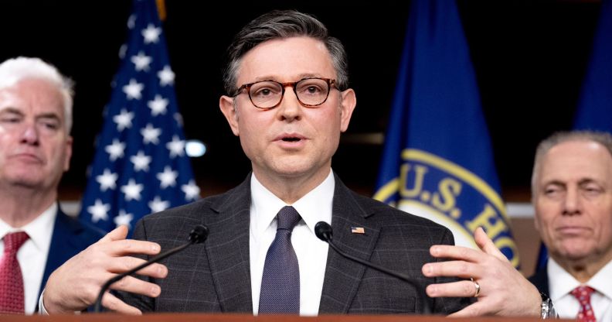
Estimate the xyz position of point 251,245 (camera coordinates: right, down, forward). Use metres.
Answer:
(-0.14, 0.22, 4.14)

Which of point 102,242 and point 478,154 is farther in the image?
point 478,154

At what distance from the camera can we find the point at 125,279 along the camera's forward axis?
359 centimetres

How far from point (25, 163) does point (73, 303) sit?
2.27m

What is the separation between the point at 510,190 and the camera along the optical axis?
895 cm

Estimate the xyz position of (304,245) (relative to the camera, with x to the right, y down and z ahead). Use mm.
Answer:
(-5, 218, 4113)

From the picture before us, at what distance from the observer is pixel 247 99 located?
14.0ft

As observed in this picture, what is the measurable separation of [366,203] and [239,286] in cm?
65

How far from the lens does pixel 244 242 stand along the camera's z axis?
13.3 ft

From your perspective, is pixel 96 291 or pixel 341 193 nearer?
pixel 96 291

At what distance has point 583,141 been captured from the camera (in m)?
6.44

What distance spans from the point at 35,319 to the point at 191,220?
58.4 inches

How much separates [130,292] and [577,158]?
297 cm

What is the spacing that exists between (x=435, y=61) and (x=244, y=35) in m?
2.63

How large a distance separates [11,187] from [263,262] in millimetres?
2048

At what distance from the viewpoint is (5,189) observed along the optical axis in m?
5.88

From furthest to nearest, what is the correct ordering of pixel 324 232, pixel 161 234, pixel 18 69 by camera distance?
pixel 18 69
pixel 161 234
pixel 324 232

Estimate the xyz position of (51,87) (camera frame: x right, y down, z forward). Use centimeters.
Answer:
(-100, -29, 626)

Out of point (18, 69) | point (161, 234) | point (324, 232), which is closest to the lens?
point (324, 232)

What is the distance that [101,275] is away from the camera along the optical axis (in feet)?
11.8

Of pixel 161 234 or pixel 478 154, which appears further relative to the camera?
pixel 478 154

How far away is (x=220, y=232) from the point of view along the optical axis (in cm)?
415

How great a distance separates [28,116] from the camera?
6.08 meters
